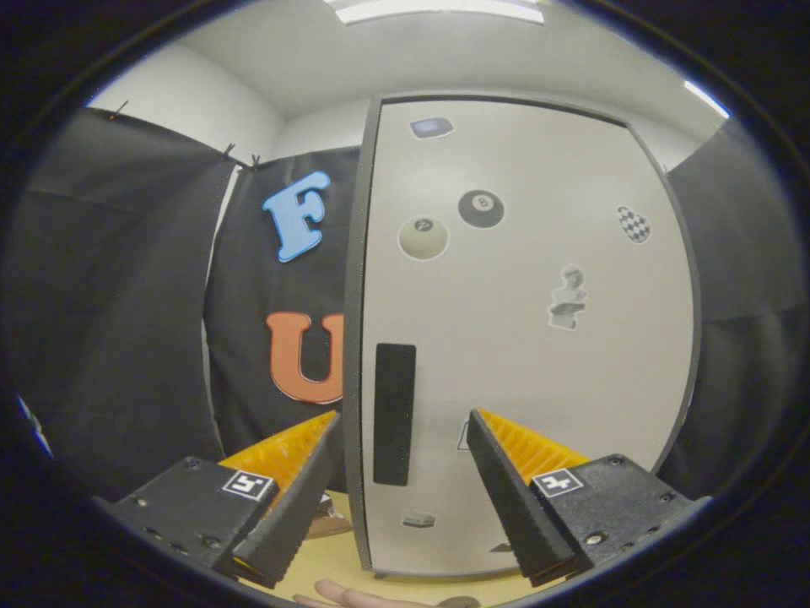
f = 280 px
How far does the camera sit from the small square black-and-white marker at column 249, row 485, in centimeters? 6.3
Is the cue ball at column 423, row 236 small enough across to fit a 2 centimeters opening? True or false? false
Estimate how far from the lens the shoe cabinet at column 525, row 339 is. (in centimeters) 21.4
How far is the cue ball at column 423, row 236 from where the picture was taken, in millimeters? 240
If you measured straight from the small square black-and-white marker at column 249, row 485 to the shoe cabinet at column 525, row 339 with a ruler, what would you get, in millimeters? 220
